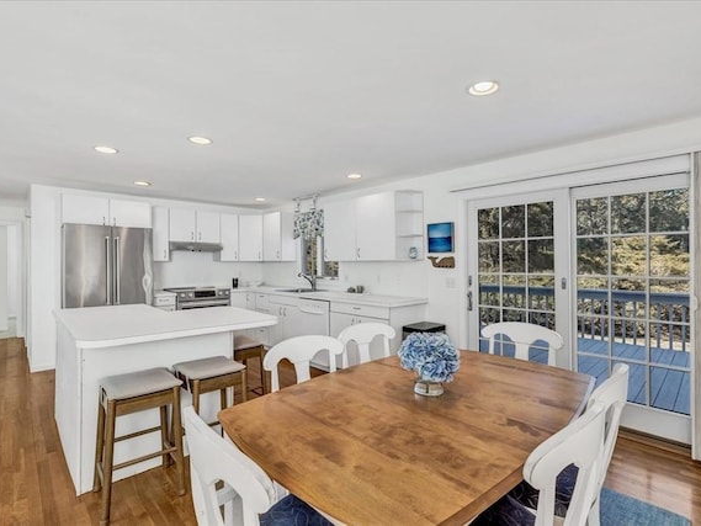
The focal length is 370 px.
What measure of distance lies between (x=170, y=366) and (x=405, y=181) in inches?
126

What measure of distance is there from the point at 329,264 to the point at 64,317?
3399 millimetres

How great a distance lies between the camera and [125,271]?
4.78 meters

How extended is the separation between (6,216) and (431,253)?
718cm

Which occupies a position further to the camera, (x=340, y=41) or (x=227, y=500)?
(x=340, y=41)

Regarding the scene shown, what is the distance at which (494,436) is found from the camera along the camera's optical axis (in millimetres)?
1290

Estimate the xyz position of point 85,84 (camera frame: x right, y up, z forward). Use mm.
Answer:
(-1417, 956, 1992)

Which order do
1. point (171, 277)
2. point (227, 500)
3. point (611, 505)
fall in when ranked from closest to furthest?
1. point (227, 500)
2. point (611, 505)
3. point (171, 277)

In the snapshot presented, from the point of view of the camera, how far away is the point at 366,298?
451 cm

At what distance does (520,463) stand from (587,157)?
281 cm

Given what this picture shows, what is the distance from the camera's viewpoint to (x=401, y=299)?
14.3 ft

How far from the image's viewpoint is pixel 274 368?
1963 mm

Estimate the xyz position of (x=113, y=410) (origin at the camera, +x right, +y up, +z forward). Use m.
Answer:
(-1.28, -0.80, 2.01)

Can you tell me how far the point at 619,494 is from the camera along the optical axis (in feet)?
7.18

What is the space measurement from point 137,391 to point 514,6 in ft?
8.46

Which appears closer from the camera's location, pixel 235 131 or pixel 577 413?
pixel 577 413

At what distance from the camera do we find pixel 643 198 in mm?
2849

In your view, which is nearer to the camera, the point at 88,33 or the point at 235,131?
the point at 88,33

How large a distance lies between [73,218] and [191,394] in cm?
351

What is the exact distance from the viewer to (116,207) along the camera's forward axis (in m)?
4.87

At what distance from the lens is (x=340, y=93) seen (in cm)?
212

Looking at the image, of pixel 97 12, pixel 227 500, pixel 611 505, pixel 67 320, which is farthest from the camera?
pixel 67 320

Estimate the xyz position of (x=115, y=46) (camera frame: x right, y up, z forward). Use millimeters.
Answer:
(-1035, 954, 1638)
